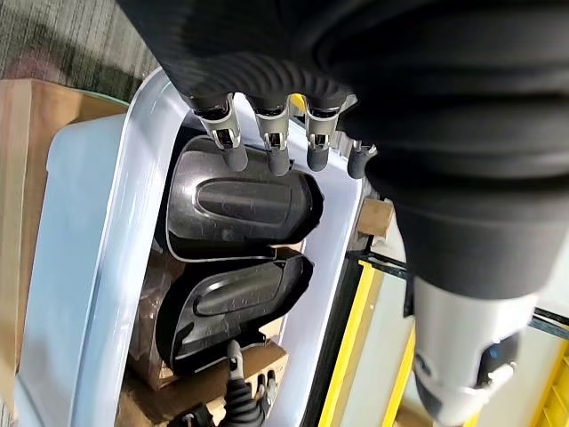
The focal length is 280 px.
distant one of pixel (414, 302), pixel (6, 161) ... pixel (6, 161)
viewer distance to pixel (150, 54) ... 586 millimetres
pixel (86, 109) to pixel (414, 302) straight line ... 466 millimetres
distance pixel (269, 116) to pixel (150, 54) ... 613 millimetres
pixel (508, 372) camera depth ... 65 millimetres
greater camera distance (pixel (269, 116), pixel (86, 109)) ... pixel (86, 109)
